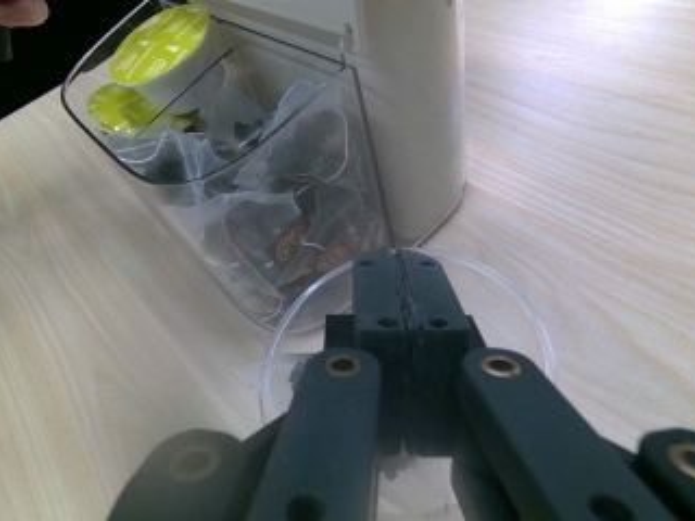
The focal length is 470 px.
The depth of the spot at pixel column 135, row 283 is 29.2 cm.
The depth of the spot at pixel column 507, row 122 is 30.0 cm.
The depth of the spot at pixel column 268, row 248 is 18.9 cm.
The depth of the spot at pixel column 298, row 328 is 23.0 cm.
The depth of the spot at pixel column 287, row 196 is 17.9 cm.
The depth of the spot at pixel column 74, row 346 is 27.2 cm.
